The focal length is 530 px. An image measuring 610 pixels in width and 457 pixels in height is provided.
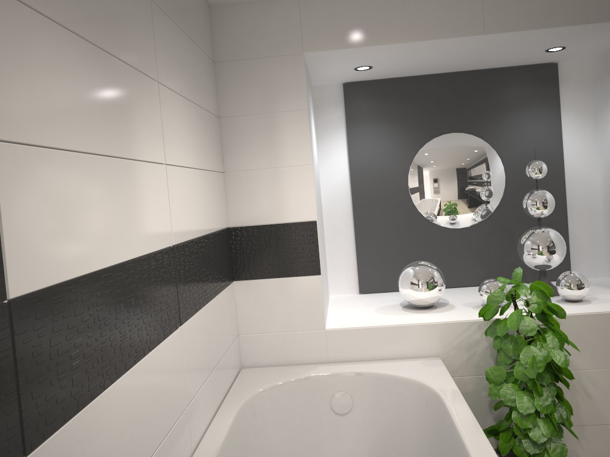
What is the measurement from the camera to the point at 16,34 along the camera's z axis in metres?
1.00

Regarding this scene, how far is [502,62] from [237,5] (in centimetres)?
165

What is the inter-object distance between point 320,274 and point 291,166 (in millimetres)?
566

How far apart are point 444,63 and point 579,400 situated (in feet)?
6.43

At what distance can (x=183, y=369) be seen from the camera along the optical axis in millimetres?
1817

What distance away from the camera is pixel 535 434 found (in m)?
2.23

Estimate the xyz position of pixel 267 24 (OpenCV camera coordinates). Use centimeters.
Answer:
(-19, -94, 264)

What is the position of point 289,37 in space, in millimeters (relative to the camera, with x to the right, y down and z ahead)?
(-76, -868, 2639)

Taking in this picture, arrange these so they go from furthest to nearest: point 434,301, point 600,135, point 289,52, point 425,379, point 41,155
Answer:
point 600,135 > point 434,301 > point 289,52 > point 425,379 > point 41,155

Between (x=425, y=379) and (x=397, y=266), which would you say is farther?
(x=397, y=266)

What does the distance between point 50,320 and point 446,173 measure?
2.76 m

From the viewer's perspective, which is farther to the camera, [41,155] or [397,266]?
[397,266]

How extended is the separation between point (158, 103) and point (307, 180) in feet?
3.43

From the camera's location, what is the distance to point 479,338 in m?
2.64

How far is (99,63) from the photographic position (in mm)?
1346

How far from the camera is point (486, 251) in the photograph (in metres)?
3.42

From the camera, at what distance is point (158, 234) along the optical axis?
1.67 metres

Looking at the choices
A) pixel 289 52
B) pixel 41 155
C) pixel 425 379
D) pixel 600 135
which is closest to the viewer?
pixel 41 155

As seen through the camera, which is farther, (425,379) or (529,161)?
(529,161)

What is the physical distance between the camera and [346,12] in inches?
103

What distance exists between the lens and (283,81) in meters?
2.65

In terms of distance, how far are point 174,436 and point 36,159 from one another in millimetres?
1043

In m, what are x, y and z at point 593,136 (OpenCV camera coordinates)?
(1.84, -0.48, 3.37)
